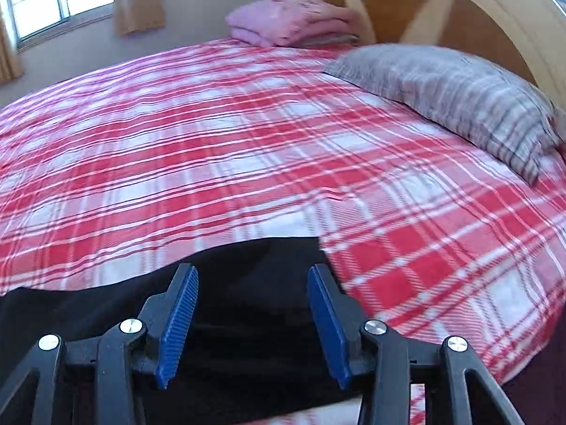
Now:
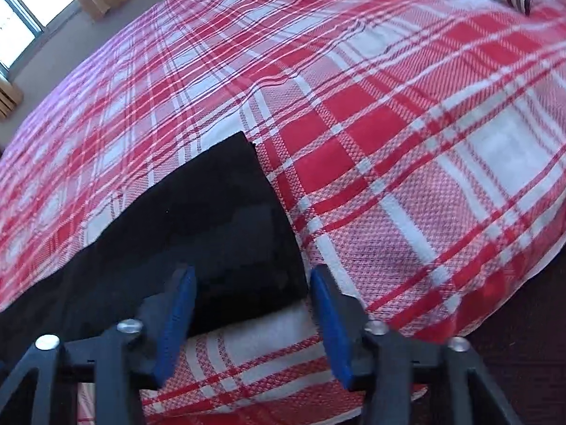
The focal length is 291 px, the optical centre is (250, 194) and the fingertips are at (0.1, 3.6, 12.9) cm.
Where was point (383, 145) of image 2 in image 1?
[437, 284]
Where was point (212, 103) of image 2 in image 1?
[265, 190]
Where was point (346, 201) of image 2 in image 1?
[409, 321]
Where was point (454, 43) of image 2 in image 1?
[484, 209]
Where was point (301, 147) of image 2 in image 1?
[371, 269]
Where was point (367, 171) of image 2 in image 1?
[425, 301]
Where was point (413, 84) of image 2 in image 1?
[456, 239]
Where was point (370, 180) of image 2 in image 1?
[426, 308]
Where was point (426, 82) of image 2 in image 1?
[465, 240]
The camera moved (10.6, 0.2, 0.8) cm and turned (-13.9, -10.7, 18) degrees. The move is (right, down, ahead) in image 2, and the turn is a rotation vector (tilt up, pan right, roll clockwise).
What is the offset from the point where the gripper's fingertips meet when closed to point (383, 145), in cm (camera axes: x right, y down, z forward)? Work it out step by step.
Match in image 1: (437, 284)
Lens distortion: too large to triangulate
Depth ≈ 14.6 cm
Right of the camera ≈ 7.3 cm
Down from the camera ≈ -2.7 cm
Offset = (right, down, depth) - fingertips = (7.3, -2.7, 14.6) - (0.1, 3.6, 12.9) = (7.2, -6.3, 1.7) cm
Is that point where the fingertips would close? no
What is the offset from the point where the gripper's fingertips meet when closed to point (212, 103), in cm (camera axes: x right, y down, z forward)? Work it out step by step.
Match in image 1: (265, 190)
Lens distortion: small
With the camera's turn undone = (265, 190) rotated by (13.9, 10.7, -18) degrees = (308, 104)
Disparity in x = 308 - 212 = 96 px
Pixels from centre = 308 - 250 = 58 px
Depth = (focal length · move right - pixels from centre · move ahead) / disparity = (291 · 10.6 - 58 · 0.8) / 96 = (3084.6 - 46.4) / 96 = 3038.2 / 96 = 31.6 cm
Right of the camera ≈ -4.4 cm
Down from the camera ≈ -10.2 cm
Offset = (right, down, depth) - fingertips = (-4.4, -10.2, 31.6) - (0.1, 3.6, 12.9) = (-4.5, -13.8, 18.7) cm
Is that point where the fingertips would close? no
